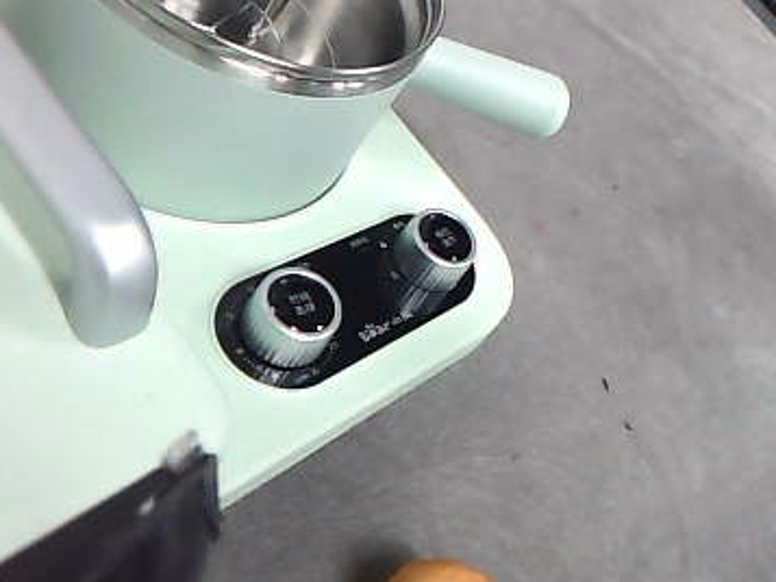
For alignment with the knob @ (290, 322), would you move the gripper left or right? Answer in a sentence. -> To grasp the knob @ (290, 322), the jaws have to slide left.
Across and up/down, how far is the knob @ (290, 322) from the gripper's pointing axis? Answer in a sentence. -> The alignment correction needed for the knob @ (290, 322) in gripper coordinates is 9.1 cm left and 8.7 cm down.
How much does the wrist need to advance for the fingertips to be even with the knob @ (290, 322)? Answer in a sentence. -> The remaining forward travel before the fingers are even with the knob @ (290, 322) is 22.7 cm.
